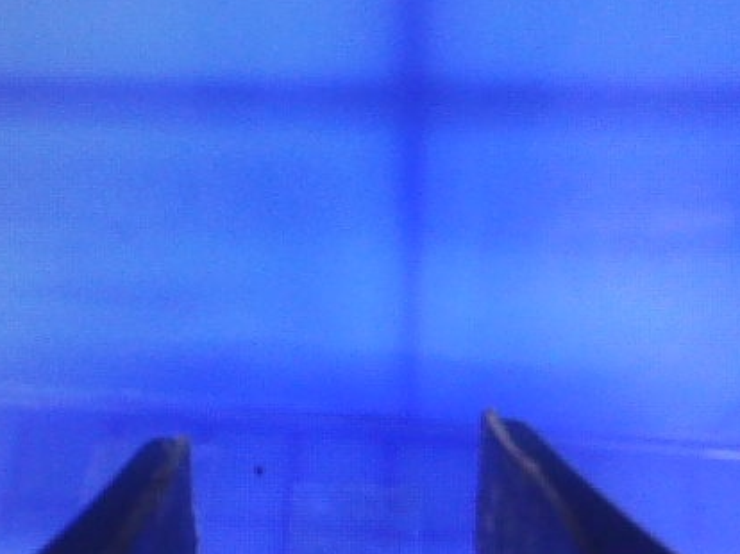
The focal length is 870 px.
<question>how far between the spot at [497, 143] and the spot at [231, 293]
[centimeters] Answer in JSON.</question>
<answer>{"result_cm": 5.7}</answer>
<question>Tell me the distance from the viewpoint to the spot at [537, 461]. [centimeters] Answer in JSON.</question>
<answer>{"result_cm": 10.8}</answer>
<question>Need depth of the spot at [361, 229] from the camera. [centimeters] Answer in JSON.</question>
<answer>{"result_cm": 12.5}</answer>
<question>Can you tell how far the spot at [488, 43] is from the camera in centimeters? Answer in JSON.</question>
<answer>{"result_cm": 9.3}</answer>
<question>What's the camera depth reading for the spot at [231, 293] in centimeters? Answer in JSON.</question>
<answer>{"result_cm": 14.5}</answer>
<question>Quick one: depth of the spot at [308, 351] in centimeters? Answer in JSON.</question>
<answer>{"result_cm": 16.2}</answer>
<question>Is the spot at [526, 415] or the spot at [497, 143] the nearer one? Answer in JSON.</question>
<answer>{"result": "spot at [497, 143]"}</answer>
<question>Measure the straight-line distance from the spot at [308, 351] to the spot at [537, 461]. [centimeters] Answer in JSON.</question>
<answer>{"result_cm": 6.3}</answer>
